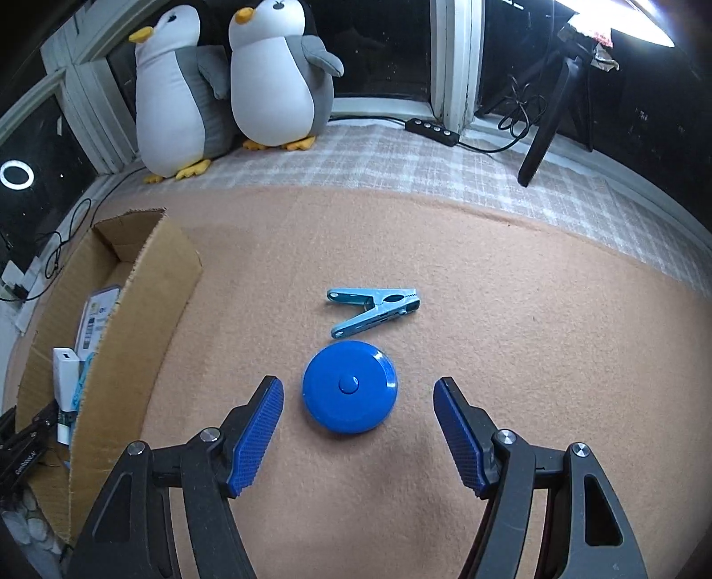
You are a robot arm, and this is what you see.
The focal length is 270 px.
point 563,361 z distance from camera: 14 cm
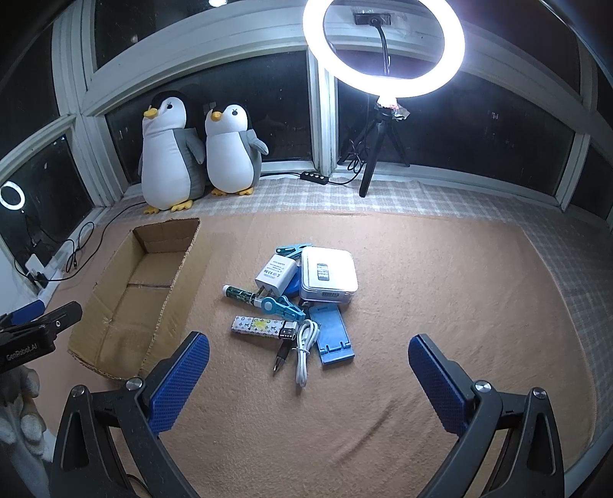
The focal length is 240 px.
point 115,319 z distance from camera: 29 cm
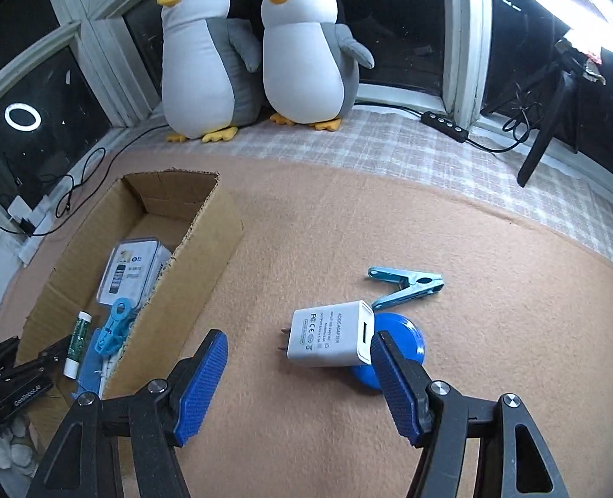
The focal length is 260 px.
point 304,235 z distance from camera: 23 cm
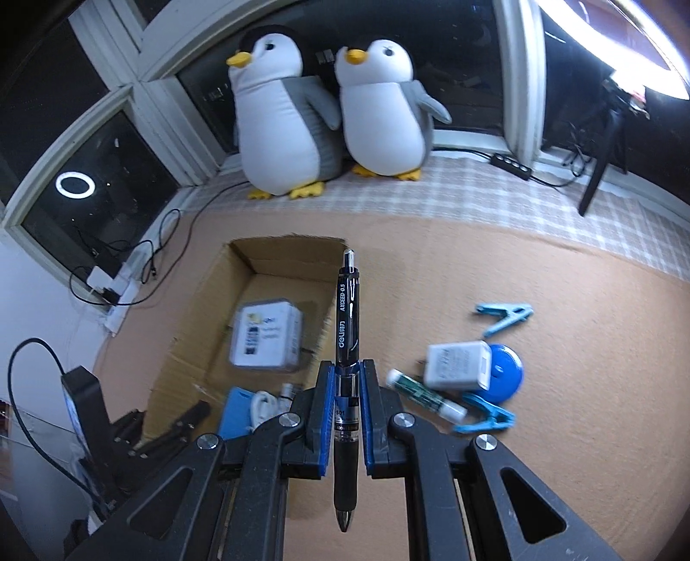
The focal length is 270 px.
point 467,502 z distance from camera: 5 cm
